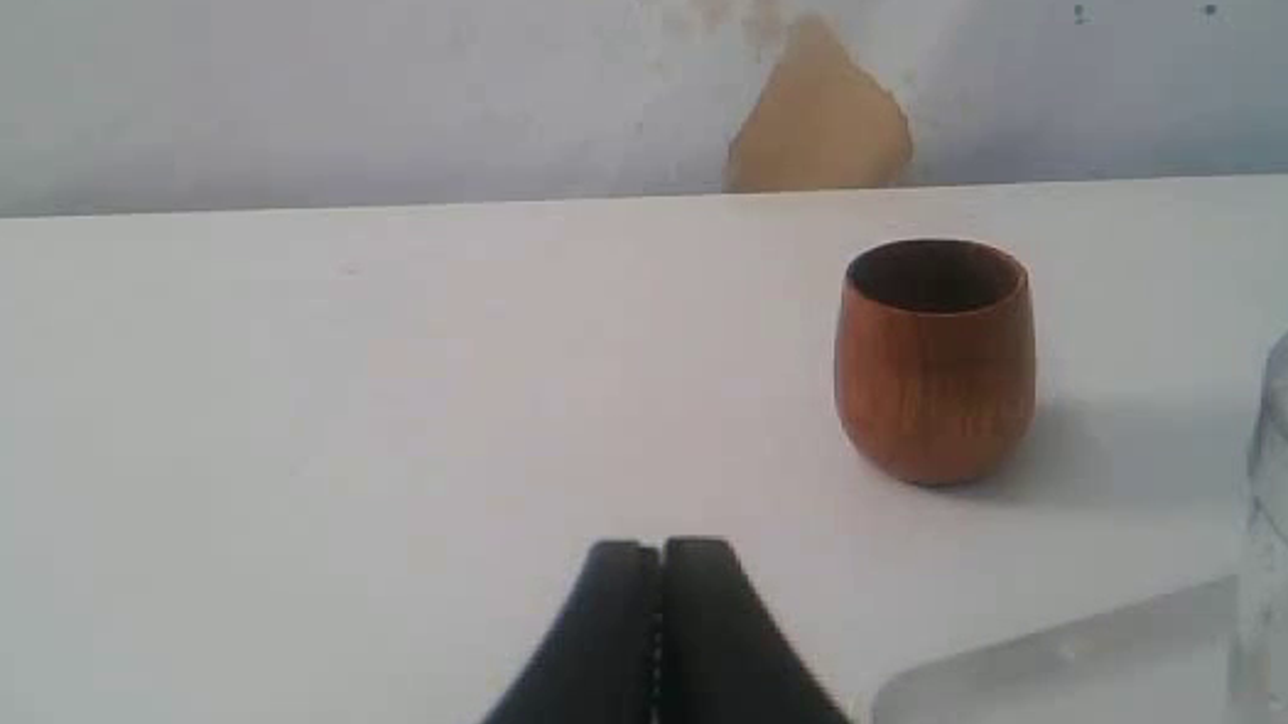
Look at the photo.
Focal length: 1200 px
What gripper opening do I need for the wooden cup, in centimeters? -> Approx. 6.9 centimetres.
